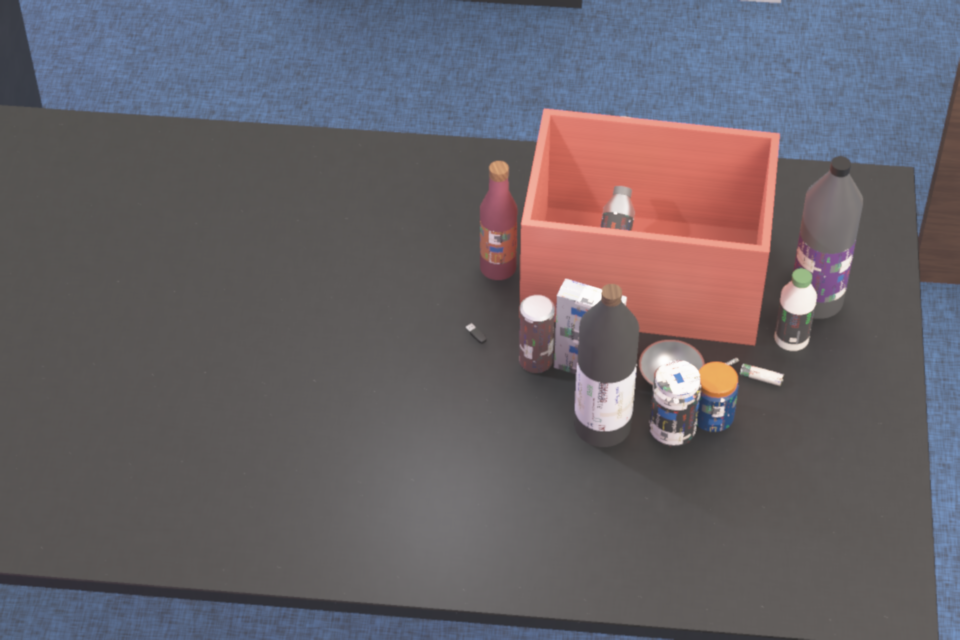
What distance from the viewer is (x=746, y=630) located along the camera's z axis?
2992 mm

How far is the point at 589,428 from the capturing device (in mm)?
3182

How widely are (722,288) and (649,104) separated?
1.836m

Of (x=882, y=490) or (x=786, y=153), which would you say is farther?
(x=786, y=153)

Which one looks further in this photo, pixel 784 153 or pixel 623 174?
pixel 784 153

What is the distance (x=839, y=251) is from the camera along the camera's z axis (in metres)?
3.255

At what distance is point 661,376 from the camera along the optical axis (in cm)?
312.6

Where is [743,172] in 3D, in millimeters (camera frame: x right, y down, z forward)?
(429, -240, 3399)

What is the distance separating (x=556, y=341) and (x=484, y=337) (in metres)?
0.139

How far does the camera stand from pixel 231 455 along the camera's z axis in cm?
319.7

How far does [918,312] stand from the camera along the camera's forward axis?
3383 millimetres

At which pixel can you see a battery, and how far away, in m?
(761, 374), 3.278 m

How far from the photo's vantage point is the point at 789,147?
492.7cm

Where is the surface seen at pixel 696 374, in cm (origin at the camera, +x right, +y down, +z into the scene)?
(32.4, 8.2, 312.8)

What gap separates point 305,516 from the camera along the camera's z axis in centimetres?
312.3

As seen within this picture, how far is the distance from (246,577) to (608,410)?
592 millimetres

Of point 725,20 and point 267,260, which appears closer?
point 267,260

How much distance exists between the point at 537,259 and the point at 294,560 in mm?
608
